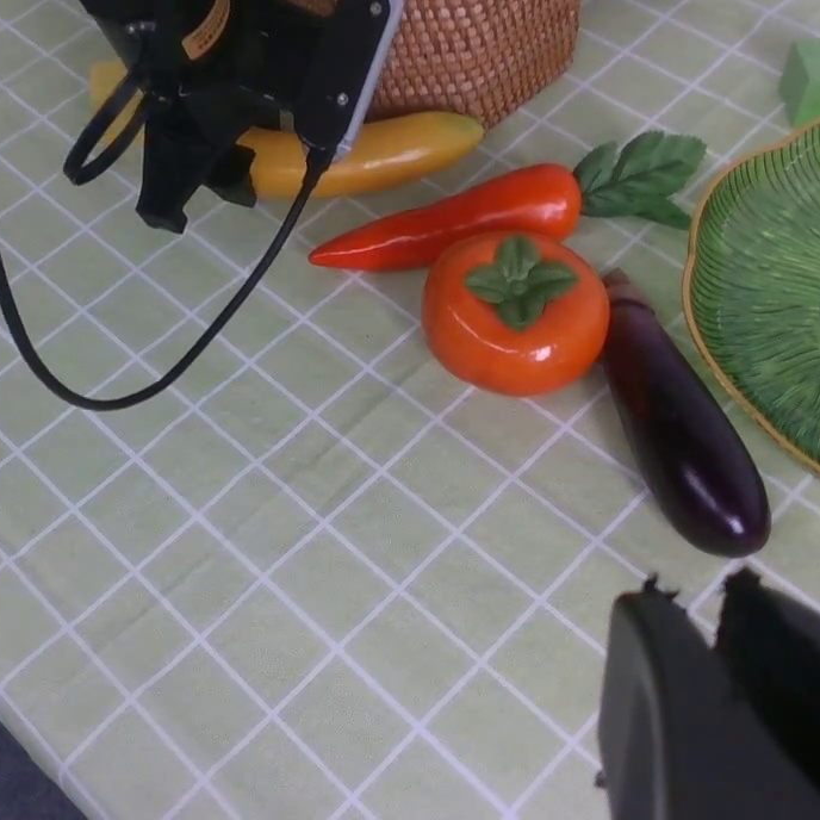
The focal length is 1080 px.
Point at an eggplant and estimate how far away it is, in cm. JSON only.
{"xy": [678, 427], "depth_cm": 47.9}
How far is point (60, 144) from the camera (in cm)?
68.1
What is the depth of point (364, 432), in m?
0.538
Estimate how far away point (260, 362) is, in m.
0.568
